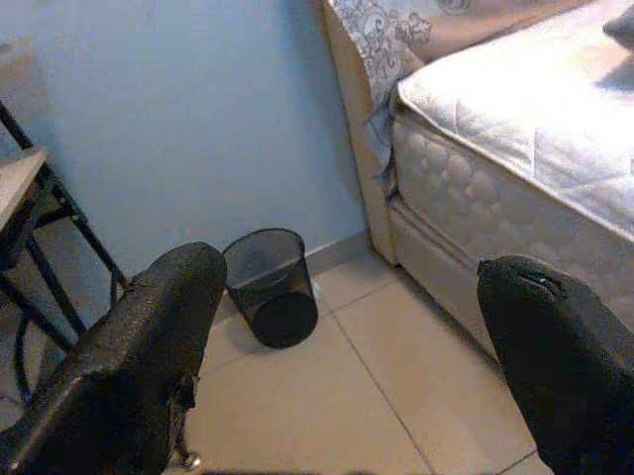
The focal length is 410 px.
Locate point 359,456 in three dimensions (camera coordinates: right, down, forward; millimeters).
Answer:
(82, 453, 843)

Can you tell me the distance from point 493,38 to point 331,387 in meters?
0.897

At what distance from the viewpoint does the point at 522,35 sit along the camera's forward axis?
882mm

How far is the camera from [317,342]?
1.078 m

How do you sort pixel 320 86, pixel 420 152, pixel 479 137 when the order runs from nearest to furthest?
1. pixel 479 137
2. pixel 420 152
3. pixel 320 86

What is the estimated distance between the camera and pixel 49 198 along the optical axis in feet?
2.664

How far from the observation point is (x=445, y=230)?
2.810ft

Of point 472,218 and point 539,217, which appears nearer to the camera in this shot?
point 539,217

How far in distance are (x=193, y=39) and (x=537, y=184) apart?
75.4cm

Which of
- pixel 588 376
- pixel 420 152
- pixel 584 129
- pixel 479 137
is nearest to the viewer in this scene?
pixel 588 376

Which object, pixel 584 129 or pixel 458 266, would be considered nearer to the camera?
pixel 584 129

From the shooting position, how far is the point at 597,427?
2.41 inches

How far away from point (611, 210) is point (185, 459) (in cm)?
93.3

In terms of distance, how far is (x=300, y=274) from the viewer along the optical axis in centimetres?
109.6

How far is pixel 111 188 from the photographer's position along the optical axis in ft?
3.098

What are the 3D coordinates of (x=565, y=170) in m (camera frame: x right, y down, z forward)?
(0.332, -0.094, 0.543)

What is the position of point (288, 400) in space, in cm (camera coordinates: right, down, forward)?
(-7.5, 38.3, 96.6)

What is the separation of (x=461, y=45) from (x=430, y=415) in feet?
2.703

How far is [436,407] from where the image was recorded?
87.8cm

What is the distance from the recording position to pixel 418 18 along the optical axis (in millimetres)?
871

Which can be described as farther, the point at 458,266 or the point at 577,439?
the point at 458,266

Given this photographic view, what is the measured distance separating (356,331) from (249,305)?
293mm

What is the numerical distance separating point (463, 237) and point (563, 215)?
0.860ft
